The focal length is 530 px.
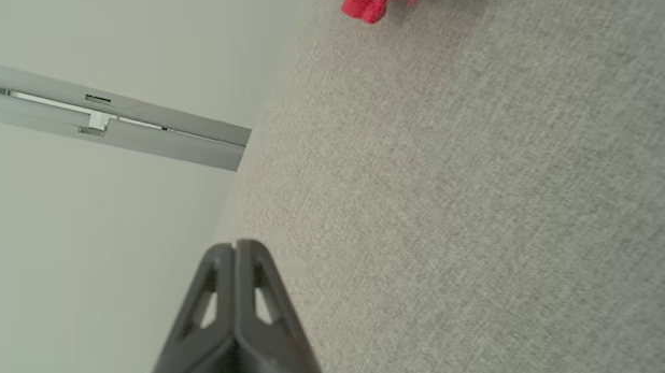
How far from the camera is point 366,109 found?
8.93 inches

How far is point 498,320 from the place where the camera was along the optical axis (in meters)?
0.157

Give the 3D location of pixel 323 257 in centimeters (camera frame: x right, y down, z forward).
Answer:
(-0.4, 3.1, 23.6)

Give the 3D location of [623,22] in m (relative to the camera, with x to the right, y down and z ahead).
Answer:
(0.067, -0.038, 0.141)

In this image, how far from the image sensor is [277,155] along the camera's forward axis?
11.70 inches

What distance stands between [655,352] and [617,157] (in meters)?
0.044

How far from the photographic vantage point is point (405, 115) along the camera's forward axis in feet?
0.670

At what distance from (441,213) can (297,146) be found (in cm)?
11.2

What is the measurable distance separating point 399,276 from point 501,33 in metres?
0.083

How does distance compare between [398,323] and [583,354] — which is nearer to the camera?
[583,354]

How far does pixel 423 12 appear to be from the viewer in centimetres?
20.5

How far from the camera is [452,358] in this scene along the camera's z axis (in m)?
0.168

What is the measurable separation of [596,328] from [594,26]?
73 mm

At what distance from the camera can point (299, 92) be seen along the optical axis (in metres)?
0.284

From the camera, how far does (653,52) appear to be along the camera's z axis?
0.440 ft

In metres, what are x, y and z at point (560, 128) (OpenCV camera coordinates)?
(0.057, -0.015, 0.152)

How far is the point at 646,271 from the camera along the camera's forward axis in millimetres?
130

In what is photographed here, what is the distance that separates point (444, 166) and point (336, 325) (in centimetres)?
7.9
